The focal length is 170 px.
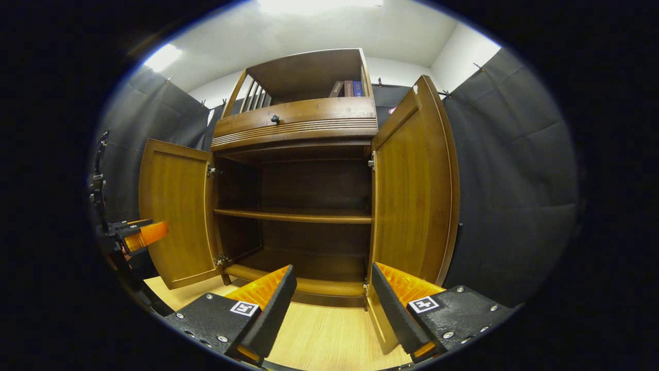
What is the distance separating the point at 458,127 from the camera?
824 mm

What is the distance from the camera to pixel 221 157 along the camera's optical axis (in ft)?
1.776

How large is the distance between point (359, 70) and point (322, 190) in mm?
752

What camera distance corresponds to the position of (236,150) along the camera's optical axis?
481mm

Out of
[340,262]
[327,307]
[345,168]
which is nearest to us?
[327,307]

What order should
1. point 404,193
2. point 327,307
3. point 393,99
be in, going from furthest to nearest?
1. point 393,99
2. point 327,307
3. point 404,193

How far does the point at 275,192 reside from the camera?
83.4cm

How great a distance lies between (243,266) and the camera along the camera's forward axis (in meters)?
0.559

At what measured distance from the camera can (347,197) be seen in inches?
30.60

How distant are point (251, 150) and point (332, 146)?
261 millimetres

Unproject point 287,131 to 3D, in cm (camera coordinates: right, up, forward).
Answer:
(-12.9, 19.3, 44.4)

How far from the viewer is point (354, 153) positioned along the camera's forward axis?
0.590 metres

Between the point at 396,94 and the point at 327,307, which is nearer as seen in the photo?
the point at 327,307

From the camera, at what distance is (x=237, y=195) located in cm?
65.7

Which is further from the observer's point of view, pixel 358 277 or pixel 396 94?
pixel 396 94

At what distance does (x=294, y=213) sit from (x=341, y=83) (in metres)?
0.728

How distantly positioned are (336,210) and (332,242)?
0.259 meters

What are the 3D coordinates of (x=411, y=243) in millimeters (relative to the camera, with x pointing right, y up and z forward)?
(112, -86, 198)

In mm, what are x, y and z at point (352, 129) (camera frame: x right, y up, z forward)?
(58, 180, 412)

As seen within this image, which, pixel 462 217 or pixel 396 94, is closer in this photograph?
pixel 462 217

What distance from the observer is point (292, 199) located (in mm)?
819

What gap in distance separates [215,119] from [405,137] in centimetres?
157.4

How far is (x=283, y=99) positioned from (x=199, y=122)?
0.828 meters
